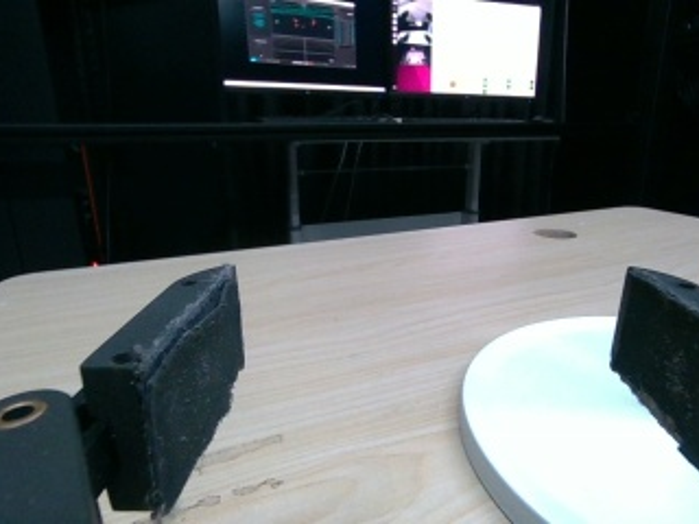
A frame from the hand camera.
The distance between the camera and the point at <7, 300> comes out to 0.375 m.
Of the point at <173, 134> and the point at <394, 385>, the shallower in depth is the point at <394, 385>.
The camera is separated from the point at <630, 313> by 0.093 m.
